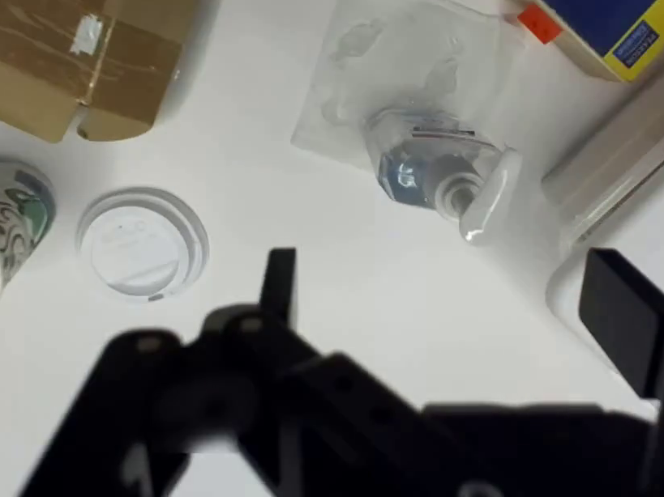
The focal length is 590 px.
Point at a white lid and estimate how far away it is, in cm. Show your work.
Location: (140, 231)
Opposite edges: (107, 196), (181, 290)
Apparent size = sqrt((181 - 107)^2 + (290 - 196)^2) = 120 px
Actual size: about 8.4 cm
Distance from the camera = focal length * actual size / apparent size = 590 * 8.4 / 120 = 41.3 cm
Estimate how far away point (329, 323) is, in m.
0.456
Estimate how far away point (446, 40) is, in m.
0.386
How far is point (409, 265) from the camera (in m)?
0.440
